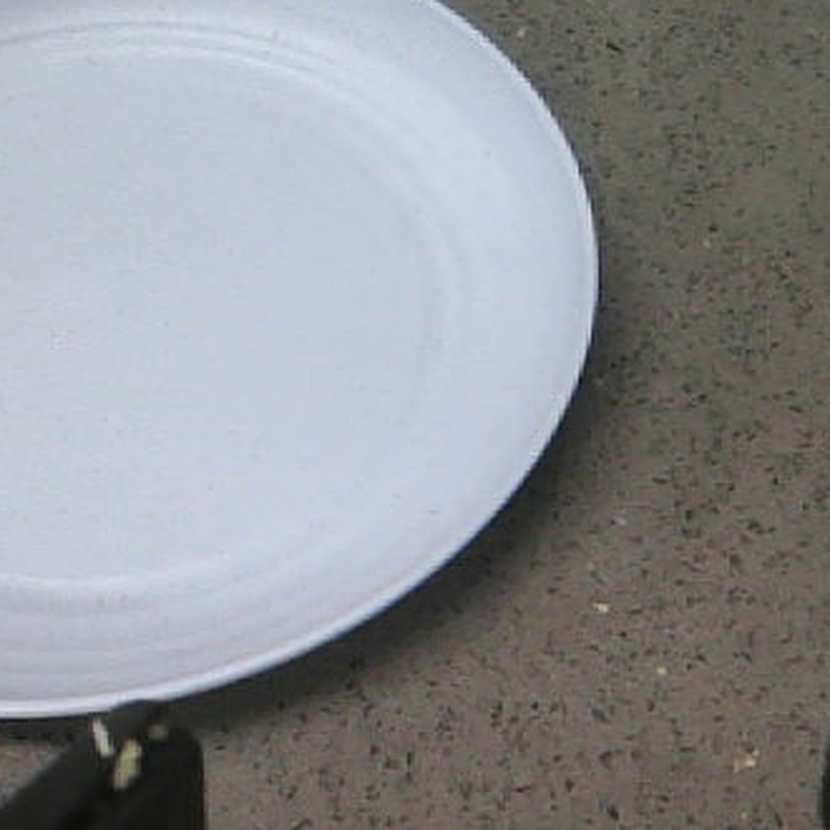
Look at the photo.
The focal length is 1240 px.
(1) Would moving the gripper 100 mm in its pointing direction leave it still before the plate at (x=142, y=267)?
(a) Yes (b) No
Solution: a
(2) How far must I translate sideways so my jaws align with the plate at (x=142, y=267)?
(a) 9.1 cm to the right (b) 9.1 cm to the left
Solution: b
